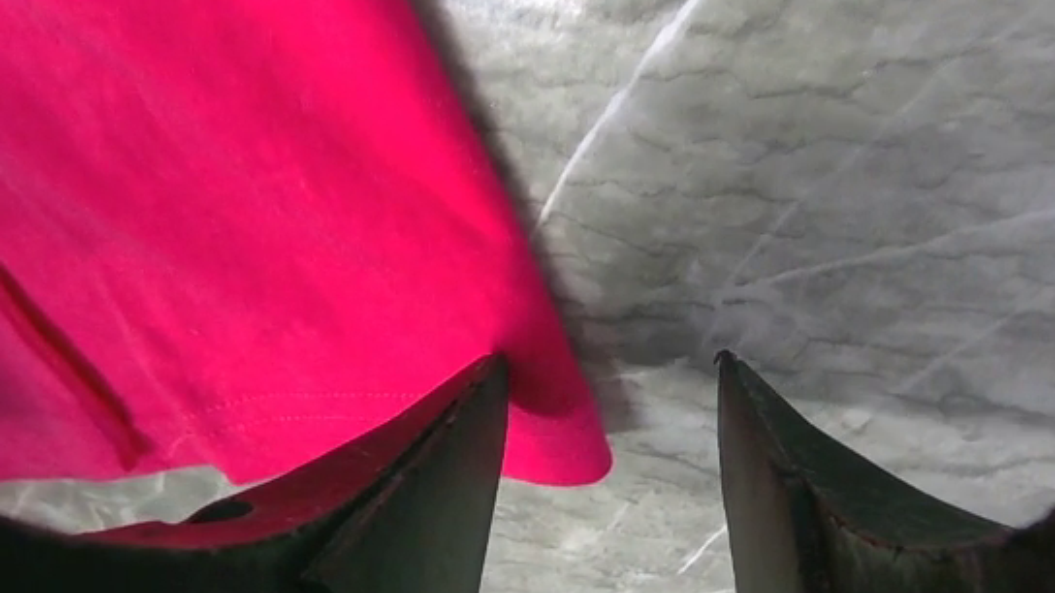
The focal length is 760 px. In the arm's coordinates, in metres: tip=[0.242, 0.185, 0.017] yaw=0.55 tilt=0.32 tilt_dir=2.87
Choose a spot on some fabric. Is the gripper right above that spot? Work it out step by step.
Fabric: pixel (260, 231)
Going straight down, the gripper lands at: (617, 351)
Gap right in the picture ≈ -0.070 m
Gap up in the picture ≈ 0.024 m
Picture right, in the arm's axes = (cos(yaw), sin(yaw)) = (cos(0.55), sin(0.55)) = (0.853, 0.523)
Picture up, in the arm's axes = (-sin(yaw), cos(yaw)) = (-0.523, 0.853)
Move = gap right · picture right + gap up · picture up = -0.070 · (0.853, 0.523) + 0.024 · (-0.523, 0.853) = (-0.072, -0.016) m
Goal = tip + move = (0.242, 0.185) + (-0.072, -0.016) = (0.170, 0.169) m
Length of the move = √((-0.072)² + (-0.016)²) = 0.074 m
Lined up (within 0.02 m)? 0.074 ≥ 0.02, so no
